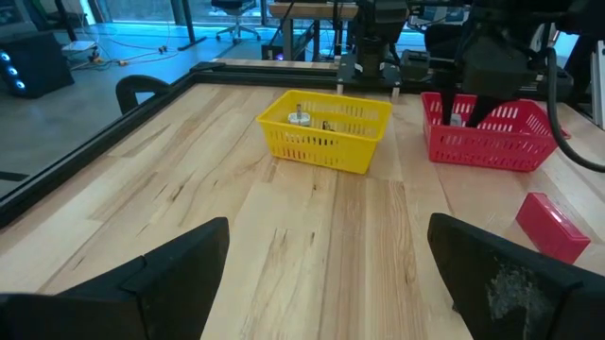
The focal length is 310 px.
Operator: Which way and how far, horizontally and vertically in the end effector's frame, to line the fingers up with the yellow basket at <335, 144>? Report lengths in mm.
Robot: right: 25 / down: 37
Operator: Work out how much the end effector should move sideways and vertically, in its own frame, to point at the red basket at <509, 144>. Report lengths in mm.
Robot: right: 229 / down: 35
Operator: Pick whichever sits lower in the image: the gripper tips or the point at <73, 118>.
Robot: the gripper tips
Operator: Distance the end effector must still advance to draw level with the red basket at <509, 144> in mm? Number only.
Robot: 251
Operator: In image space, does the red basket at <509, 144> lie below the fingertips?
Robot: no
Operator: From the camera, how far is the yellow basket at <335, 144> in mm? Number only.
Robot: 361
